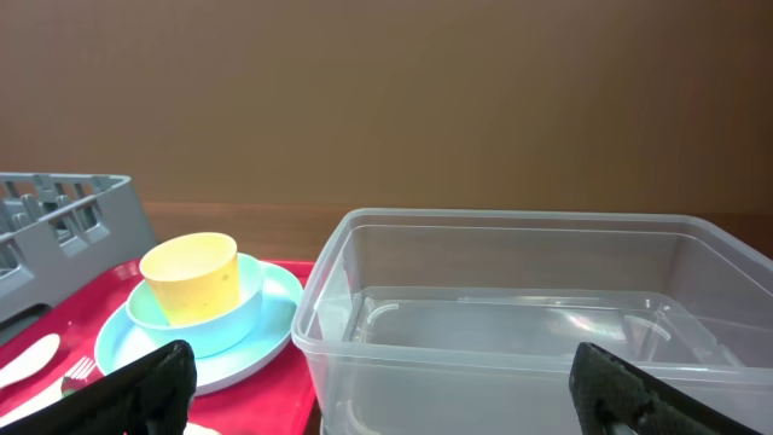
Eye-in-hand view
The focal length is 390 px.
**Question:** would 9.4 centimetres of forward travel leave the gripper short of the red tray at column 263, row 405
True or false?
**Answer:** true

**Question:** would 10 centimetres of forward travel leave the gripper short of the white spoon at column 30, row 361
True or false?
**Answer:** true

**Question:** would 28 centimetres of forward travel leave the gripper short of the pale blue bowl at column 210, row 336
True or false?
**Answer:** false

